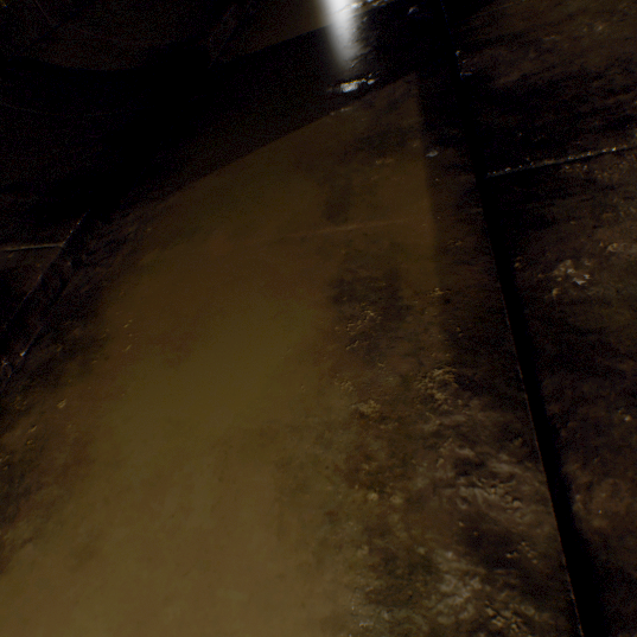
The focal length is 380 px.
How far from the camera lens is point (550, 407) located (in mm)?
722

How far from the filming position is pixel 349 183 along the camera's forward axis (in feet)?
4.97

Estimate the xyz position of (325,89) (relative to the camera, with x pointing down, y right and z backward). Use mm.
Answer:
(-1278, 37, -2100)

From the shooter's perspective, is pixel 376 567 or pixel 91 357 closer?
pixel 376 567

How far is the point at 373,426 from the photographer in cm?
91

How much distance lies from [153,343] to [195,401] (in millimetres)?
312

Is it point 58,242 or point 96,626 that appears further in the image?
point 58,242

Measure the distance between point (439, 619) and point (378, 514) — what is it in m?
0.19

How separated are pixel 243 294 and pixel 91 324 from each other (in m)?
0.62

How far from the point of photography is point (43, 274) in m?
1.49

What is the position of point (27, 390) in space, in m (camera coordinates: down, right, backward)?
(0.25, -1.00, -1.28)

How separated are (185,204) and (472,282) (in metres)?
1.32

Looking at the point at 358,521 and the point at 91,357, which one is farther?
the point at 91,357

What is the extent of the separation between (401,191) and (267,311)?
2.20ft

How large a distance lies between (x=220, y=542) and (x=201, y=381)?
0.43m

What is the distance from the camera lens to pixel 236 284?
4.36ft

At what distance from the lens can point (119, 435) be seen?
3.51ft

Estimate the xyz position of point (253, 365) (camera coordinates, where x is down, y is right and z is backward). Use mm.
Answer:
(136, -191, -1098)

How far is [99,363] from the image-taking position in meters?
1.27

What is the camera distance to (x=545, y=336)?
0.80 m

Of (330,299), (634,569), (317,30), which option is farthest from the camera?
(317,30)

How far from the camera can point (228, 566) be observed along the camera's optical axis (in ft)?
2.64

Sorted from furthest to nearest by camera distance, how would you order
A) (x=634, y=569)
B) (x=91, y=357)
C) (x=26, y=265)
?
(x=26, y=265)
(x=91, y=357)
(x=634, y=569)
